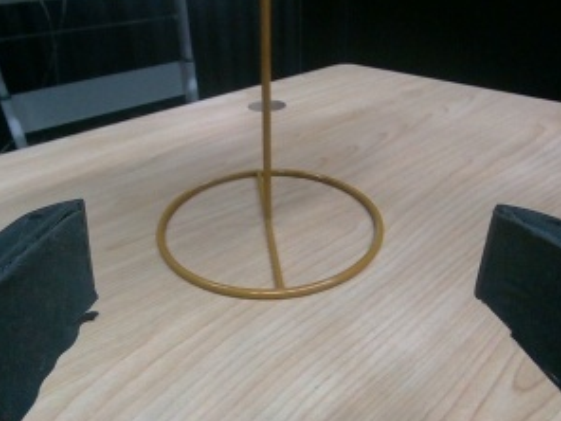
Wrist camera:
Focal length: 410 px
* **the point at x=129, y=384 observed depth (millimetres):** 189
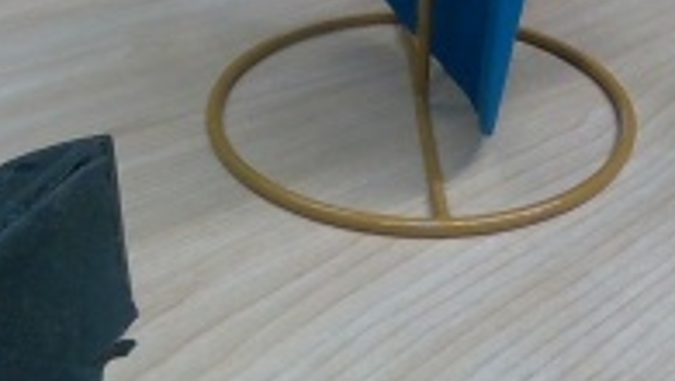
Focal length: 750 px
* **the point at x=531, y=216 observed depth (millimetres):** 229
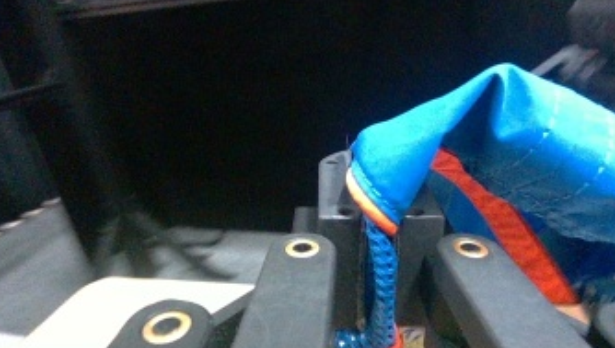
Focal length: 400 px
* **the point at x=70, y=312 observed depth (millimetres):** 536
